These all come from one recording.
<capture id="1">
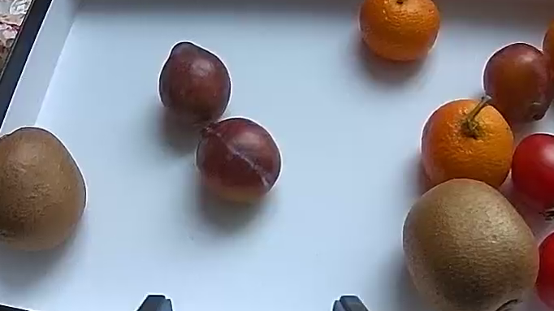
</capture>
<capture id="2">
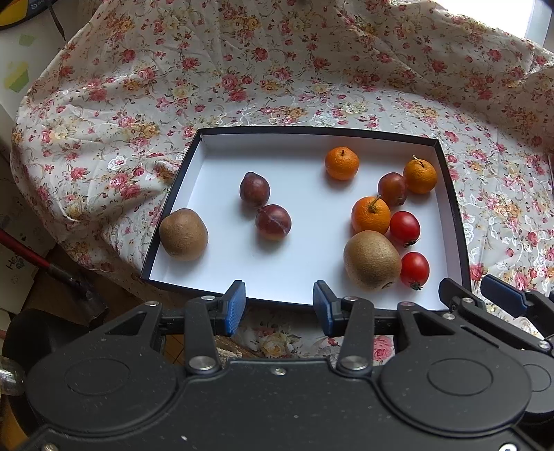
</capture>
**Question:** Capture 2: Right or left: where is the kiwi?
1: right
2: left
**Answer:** 2

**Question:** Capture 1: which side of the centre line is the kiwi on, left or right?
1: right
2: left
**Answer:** 2

